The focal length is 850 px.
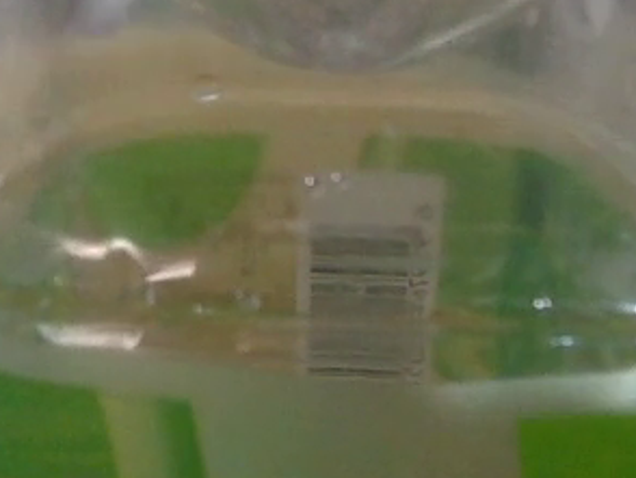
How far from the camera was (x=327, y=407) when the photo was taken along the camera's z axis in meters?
0.039

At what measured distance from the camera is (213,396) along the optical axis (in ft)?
0.130

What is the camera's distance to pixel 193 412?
3.9 centimetres

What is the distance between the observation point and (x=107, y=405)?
0.040 metres

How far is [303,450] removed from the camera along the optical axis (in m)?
0.039

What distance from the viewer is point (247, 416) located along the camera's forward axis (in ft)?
0.129

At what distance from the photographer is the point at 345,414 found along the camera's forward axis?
0.039m
